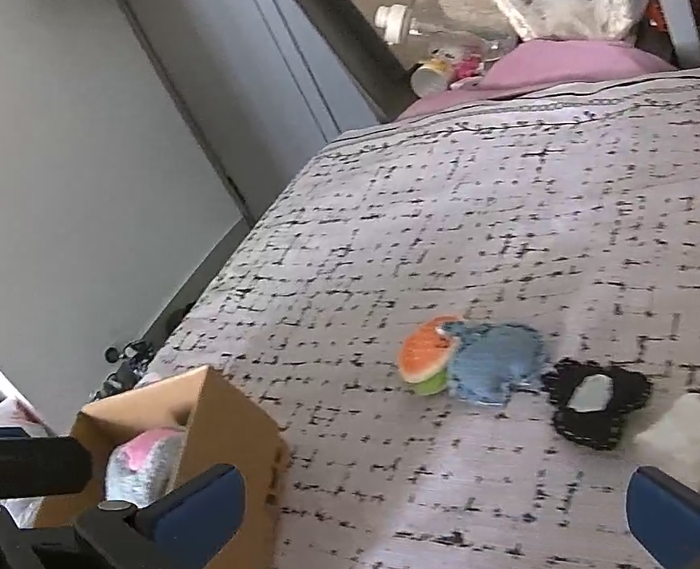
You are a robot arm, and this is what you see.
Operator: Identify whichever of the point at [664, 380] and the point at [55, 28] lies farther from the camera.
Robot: Between the point at [664, 380] and the point at [55, 28], the object deeper in the scene is the point at [55, 28].
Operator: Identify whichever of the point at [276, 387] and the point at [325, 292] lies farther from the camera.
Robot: Between the point at [276, 387] and the point at [325, 292], the object deeper in the scene is the point at [325, 292].
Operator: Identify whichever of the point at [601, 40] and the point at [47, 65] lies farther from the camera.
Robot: Between the point at [601, 40] and the point at [47, 65], the object deeper in the scene is the point at [47, 65].
